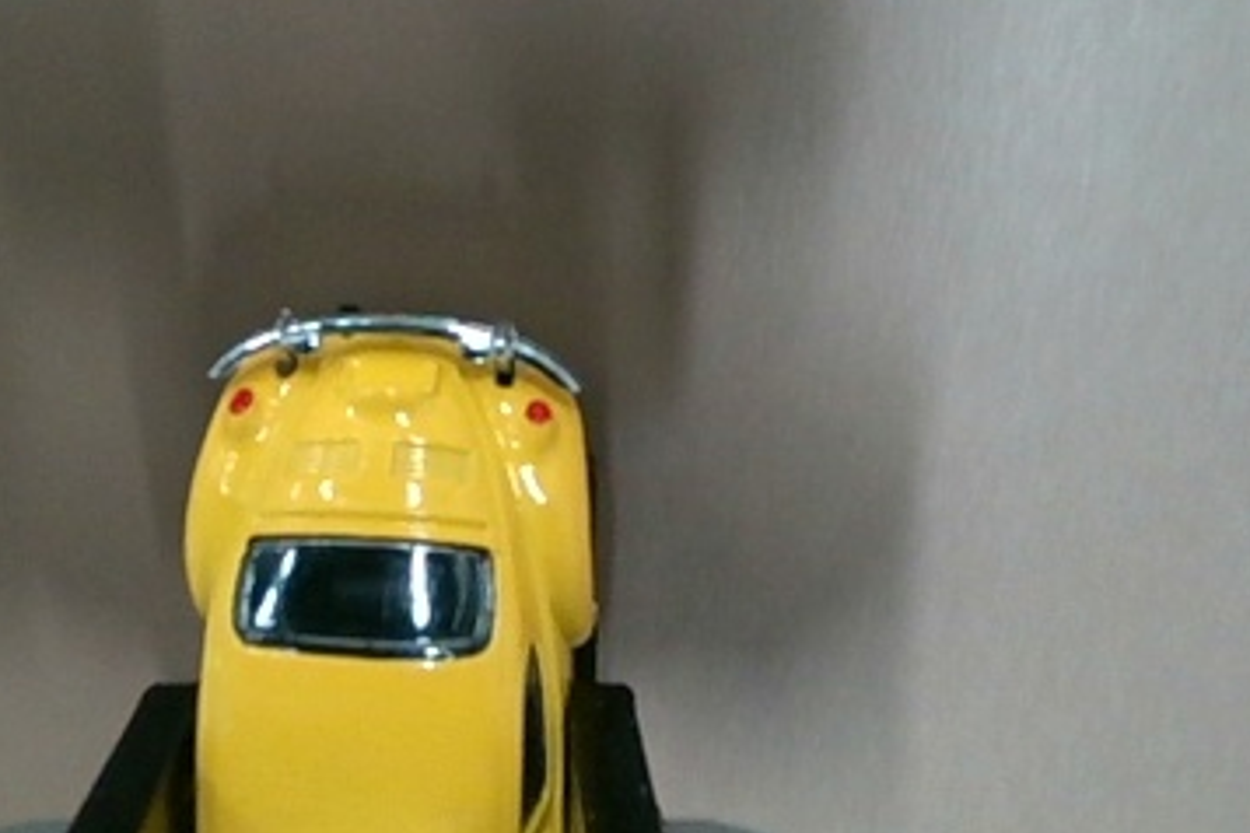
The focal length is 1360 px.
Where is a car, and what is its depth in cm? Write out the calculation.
Location: (393, 589)
Opposite edges: (201, 691), (568, 691)
Apparent size = 568 - 201 = 367 px
Actual size ≈ 3.8 cm
Distance = focal length · actual size / apparent size = 1360 · 3.8 / 367 = 14.1 cm
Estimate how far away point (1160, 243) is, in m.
0.141
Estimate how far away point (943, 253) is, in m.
0.144
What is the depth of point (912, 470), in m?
0.151
